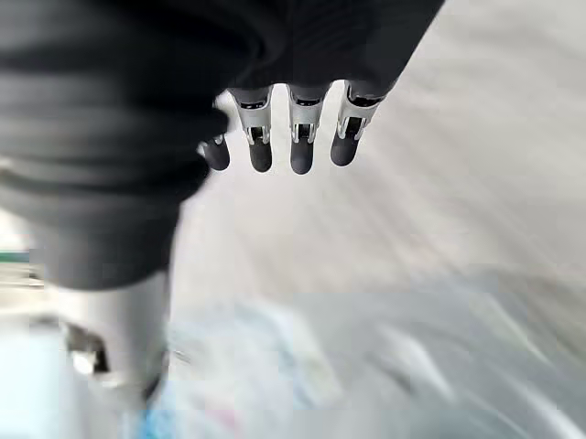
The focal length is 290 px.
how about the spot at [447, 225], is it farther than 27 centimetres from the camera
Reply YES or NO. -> YES
